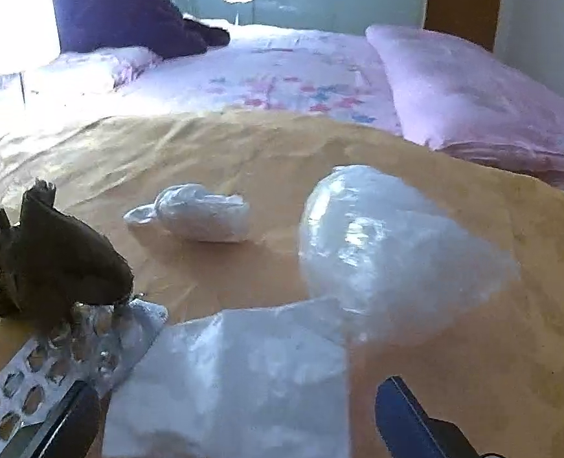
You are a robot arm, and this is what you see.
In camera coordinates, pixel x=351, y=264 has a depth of 138 millimeters.
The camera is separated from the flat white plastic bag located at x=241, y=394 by 122 millimeters.
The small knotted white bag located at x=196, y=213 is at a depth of 191 millimeters.
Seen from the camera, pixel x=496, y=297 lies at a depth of 200 millimeters.
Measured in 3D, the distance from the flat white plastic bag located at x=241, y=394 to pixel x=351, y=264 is 58 millimeters.
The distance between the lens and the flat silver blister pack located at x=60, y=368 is 136 millimeters.
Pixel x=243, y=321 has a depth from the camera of 142 millimeters.
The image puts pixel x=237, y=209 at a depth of 196 millimeters.
